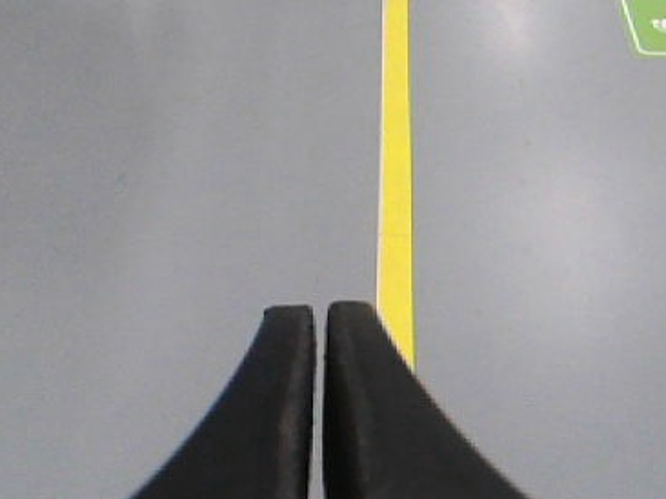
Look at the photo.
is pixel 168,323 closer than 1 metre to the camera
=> nope
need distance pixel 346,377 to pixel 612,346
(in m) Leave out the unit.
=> 1.31
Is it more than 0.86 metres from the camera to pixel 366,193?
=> yep
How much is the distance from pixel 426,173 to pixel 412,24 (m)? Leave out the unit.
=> 0.47
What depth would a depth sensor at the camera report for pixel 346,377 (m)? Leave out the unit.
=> 0.10
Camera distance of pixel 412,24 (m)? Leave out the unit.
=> 1.89
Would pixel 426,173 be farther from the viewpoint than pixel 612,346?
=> yep
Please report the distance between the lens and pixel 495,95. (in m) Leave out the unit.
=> 1.73
